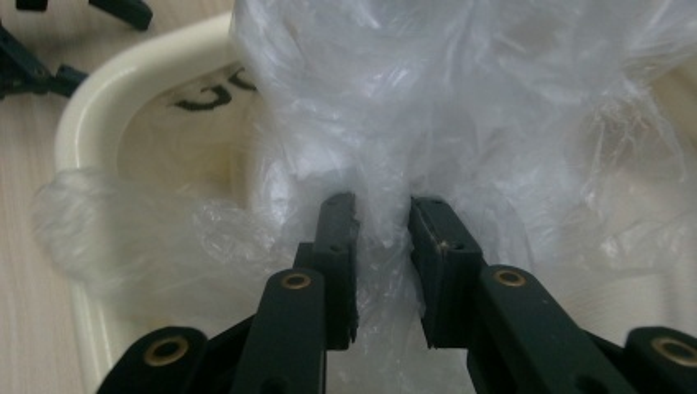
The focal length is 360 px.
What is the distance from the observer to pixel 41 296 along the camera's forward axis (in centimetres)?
20.9

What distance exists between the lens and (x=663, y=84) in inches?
10.39

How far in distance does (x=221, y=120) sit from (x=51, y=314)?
0.197 meters

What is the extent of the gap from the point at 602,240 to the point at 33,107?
15.55 inches

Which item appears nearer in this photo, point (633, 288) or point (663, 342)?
point (663, 342)

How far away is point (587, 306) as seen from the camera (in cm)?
20.1

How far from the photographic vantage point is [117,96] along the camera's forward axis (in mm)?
85

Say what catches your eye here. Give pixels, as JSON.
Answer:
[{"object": "clear plastic bag", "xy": [459, 105]}]

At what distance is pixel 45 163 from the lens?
0.242 m

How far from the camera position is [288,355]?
0.051m

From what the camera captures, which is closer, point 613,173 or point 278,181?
point 278,181

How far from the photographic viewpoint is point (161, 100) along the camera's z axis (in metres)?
0.095

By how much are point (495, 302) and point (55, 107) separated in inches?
12.67

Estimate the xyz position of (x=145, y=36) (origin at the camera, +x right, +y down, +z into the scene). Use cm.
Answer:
(-16.6, -13.1, 29.0)

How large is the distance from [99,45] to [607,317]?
1.323 feet

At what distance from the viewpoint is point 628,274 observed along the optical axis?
205mm

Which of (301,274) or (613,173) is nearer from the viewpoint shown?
(301,274)

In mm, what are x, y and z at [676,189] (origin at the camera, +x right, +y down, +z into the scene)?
(209, -5, 226)
